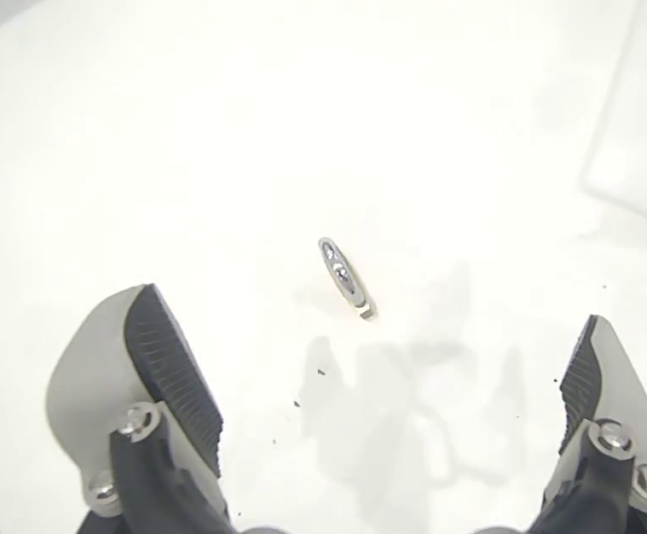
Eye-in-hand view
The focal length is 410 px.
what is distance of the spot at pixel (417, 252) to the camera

25.4 centimetres.

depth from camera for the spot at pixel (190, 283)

28.1 centimetres.

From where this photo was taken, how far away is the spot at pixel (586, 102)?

24.9 centimetres.

